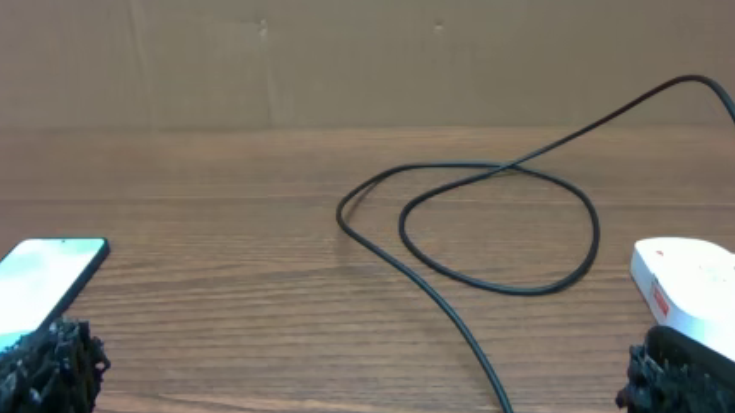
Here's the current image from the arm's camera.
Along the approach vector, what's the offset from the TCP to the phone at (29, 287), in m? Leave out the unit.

0.240

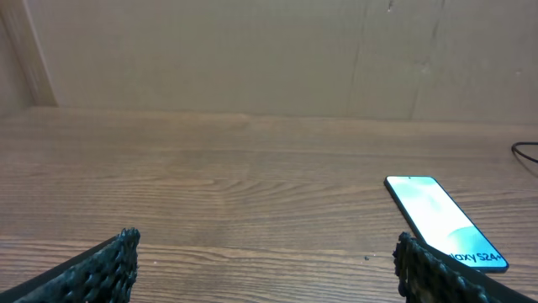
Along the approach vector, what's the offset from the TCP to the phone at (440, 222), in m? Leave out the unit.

0.189

